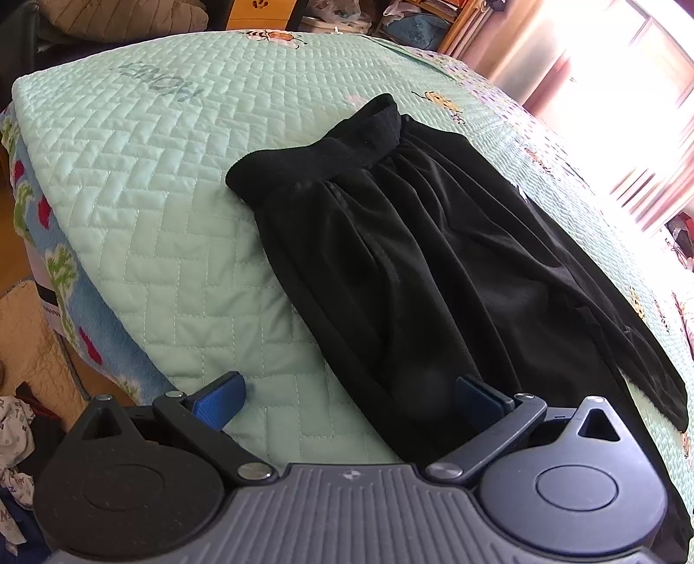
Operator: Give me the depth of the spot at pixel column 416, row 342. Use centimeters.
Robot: It's about 15.0 cm away.
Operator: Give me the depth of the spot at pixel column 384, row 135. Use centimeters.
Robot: It's about 26.3 cm away.
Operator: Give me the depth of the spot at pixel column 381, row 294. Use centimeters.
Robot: It's about 15.6 cm away.
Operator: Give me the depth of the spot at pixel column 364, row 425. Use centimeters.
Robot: It's about 14.9 cm away.
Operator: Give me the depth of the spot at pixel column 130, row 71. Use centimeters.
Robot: It's about 21.3 cm away.
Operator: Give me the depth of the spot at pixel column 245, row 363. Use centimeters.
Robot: It's about 14.4 cm away.
